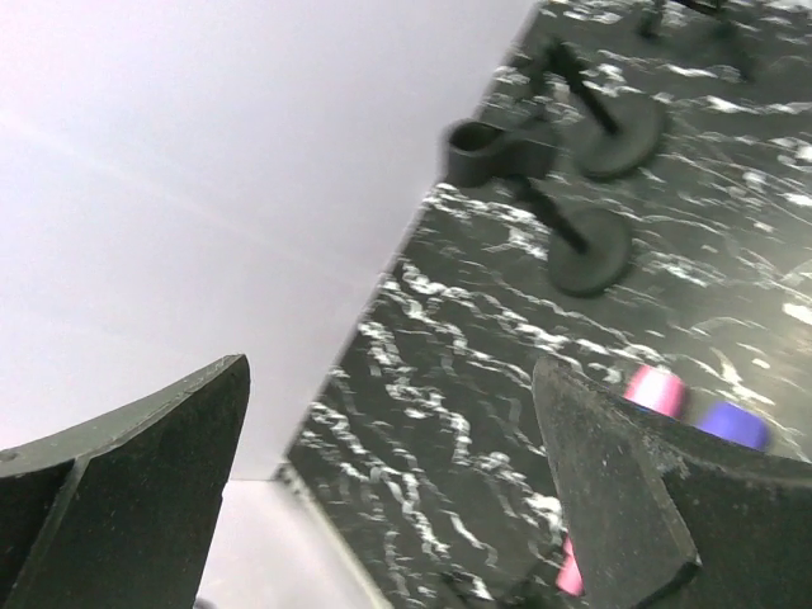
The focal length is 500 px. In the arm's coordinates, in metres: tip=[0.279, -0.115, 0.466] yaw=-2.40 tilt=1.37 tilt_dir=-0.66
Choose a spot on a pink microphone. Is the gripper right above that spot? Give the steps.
Pink microphone: at (655, 390)
Going straight down, the gripper lands at: (701, 482)
Offset right in the picture ≈ -0.013 m
Offset up in the picture ≈ 0.082 m
Picture right, in the arm's axes = (cos(yaw), sin(yaw)) = (cos(-2.40), sin(-2.40)) = (-0.737, -0.675)
Picture up, in the arm's axes = (-sin(yaw), cos(yaw)) = (0.675, -0.737)
Move = offset right × picture right + offset up × picture up = -0.013 × (-0.737, -0.675) + 0.082 × (0.675, -0.737) = (0.065, -0.052) m
New position = tip + move = (0.279, -0.115) + (0.065, -0.052) = (0.344, -0.167) m
Distance to move = √(0.065² + (-0.052)²) = 0.083 m
Lined up (within 0.02 m)? 0.083 ≥ 0.02, so no
